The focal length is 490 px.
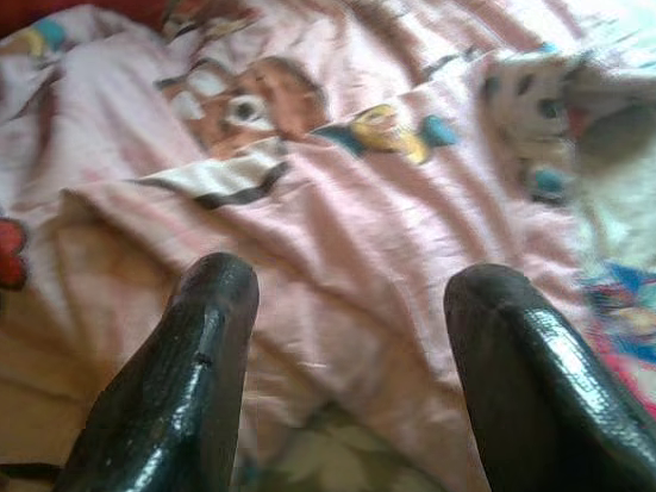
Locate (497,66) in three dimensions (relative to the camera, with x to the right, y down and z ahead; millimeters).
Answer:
(175, -187, 505)

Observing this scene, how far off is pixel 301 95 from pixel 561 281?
314mm

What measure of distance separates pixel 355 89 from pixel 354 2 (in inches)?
9.79

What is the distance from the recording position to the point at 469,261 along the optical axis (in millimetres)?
359

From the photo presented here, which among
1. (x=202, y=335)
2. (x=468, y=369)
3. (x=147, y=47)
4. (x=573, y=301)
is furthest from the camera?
(x=147, y=47)

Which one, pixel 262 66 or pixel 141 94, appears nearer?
pixel 141 94

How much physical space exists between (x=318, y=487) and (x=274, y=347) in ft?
0.359

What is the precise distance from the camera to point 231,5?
0.682 metres

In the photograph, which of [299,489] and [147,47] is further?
[147,47]

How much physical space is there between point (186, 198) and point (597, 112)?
519 mm

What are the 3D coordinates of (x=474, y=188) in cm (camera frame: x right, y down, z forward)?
(12.4, -4.9, 41.3)

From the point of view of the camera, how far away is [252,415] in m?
0.269

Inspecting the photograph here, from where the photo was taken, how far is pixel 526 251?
392mm

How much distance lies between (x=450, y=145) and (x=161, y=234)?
282 millimetres

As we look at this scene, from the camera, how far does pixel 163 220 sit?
27.9cm

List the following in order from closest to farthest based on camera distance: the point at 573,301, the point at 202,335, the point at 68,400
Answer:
the point at 202,335, the point at 68,400, the point at 573,301

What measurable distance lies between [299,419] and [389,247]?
128mm

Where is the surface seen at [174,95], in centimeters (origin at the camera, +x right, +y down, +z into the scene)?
(-14.9, -14.4, 45.7)

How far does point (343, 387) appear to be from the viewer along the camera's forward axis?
0.954ft

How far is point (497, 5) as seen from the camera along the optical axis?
0.762 meters

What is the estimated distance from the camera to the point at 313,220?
320mm

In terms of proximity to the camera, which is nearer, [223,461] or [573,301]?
[223,461]

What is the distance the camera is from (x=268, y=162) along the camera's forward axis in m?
0.344
